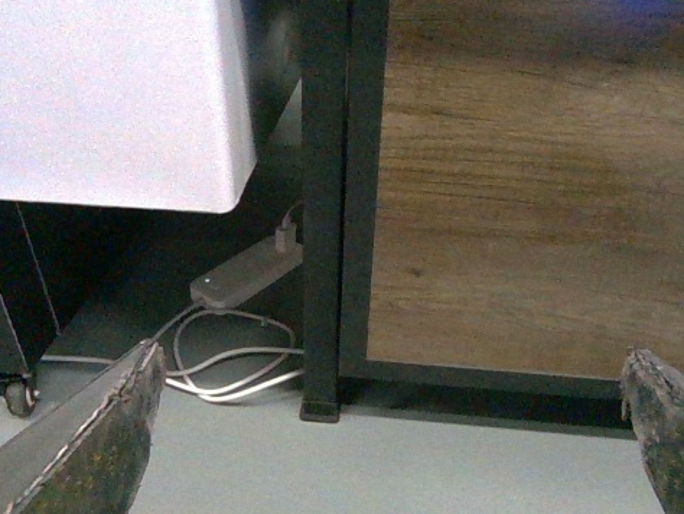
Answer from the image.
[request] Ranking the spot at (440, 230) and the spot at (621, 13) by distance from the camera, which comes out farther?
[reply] The spot at (440, 230)
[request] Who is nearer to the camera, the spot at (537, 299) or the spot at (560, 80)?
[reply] The spot at (560, 80)
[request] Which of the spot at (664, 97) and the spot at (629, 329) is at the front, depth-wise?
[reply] The spot at (664, 97)
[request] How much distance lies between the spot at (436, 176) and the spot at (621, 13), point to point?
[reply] 18.8 centimetres
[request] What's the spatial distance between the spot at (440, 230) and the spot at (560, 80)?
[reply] 16.8 centimetres
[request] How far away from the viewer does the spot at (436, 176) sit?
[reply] 51.1 centimetres
